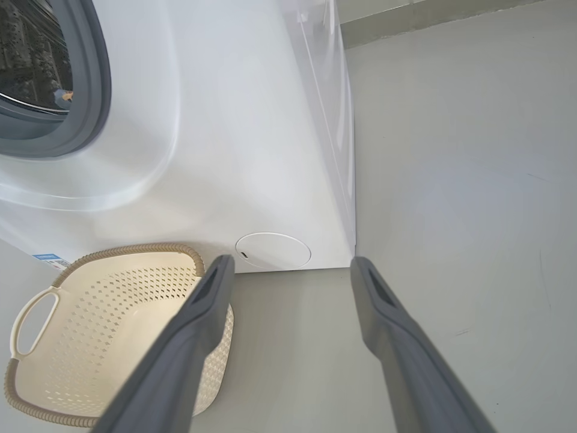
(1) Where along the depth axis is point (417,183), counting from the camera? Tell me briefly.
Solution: From the lens, point (417,183) is about 50.4 cm away.
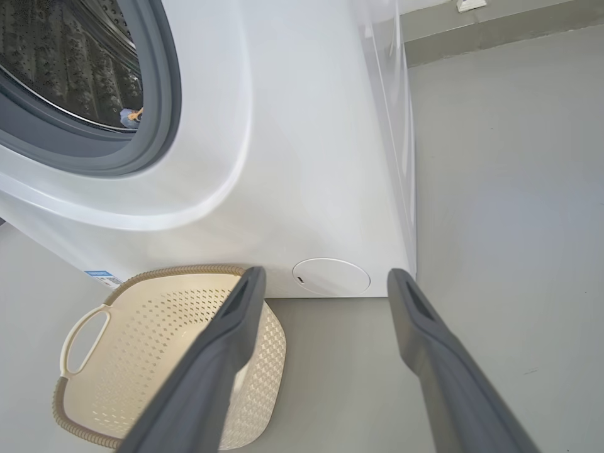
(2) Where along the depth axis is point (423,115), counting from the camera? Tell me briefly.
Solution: From the lens, point (423,115) is about 70.1 cm away.
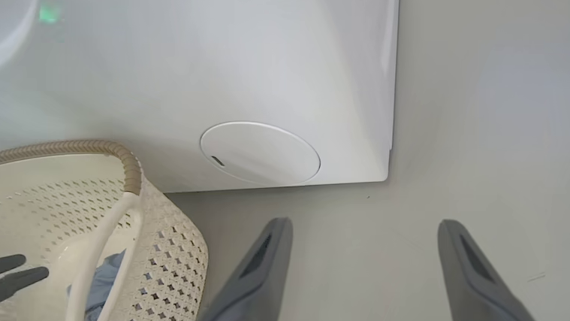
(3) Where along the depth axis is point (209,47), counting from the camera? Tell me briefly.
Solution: From the lens, point (209,47) is about 23.4 cm away.
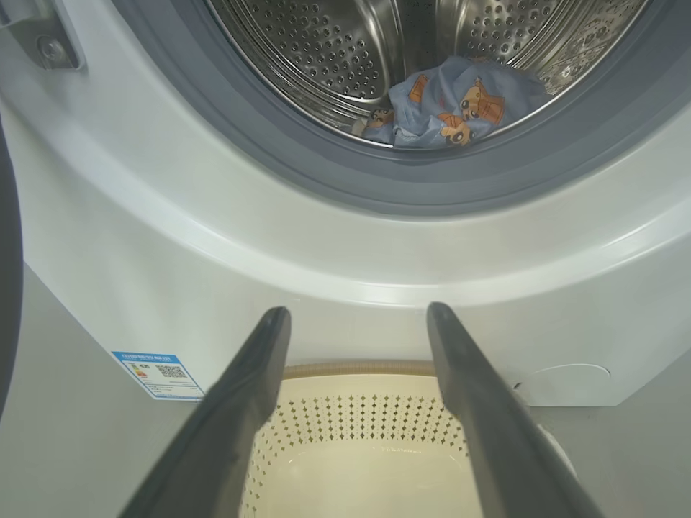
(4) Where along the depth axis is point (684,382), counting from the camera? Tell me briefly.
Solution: From the lens, point (684,382) is about 45.0 cm away.
